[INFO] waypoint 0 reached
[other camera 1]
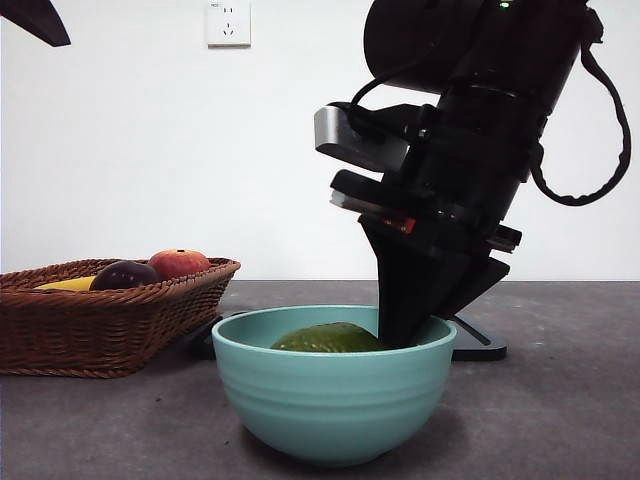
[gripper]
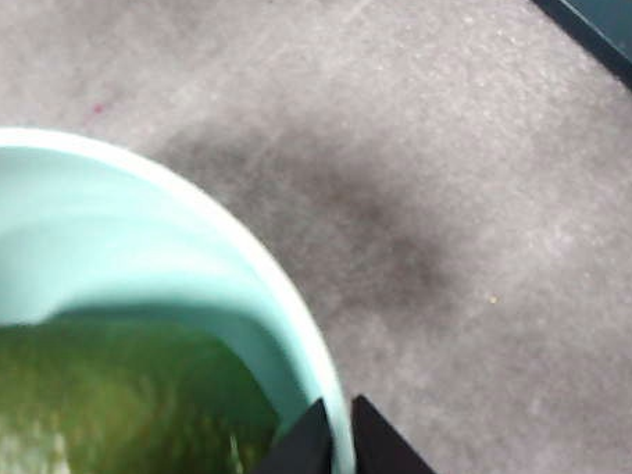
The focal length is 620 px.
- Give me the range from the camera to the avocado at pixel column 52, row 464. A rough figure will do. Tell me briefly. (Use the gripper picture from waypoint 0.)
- 11 cm from the camera.
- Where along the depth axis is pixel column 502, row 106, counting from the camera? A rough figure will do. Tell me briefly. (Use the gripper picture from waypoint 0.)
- About 14 cm.
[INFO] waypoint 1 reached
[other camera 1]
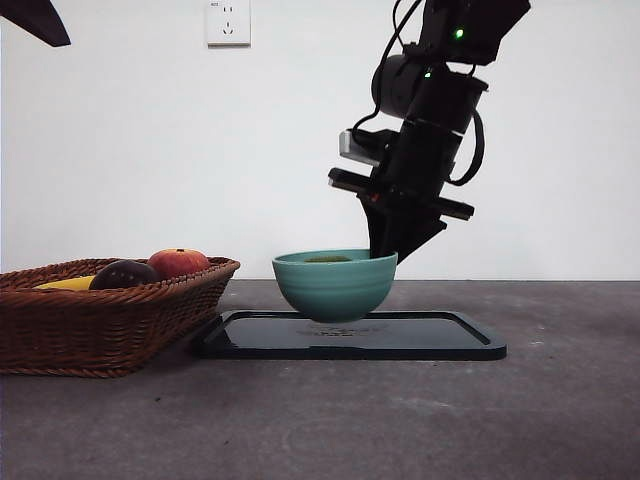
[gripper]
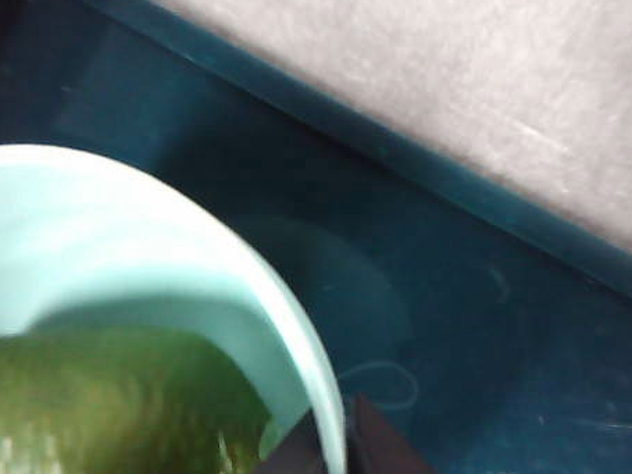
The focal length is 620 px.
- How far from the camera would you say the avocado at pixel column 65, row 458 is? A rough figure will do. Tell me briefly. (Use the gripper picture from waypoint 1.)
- Depth: 11 cm.
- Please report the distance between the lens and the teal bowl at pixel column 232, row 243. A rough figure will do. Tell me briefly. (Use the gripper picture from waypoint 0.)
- Depth: 10 cm.
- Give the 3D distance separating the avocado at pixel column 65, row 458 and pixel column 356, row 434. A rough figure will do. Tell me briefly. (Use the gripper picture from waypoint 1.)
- ~5 cm
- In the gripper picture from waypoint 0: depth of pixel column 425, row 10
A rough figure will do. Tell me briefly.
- Around 15 cm.
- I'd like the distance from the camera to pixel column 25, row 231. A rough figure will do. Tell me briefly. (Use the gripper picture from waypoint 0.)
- Pixel column 25, row 231 sits about 14 cm away.
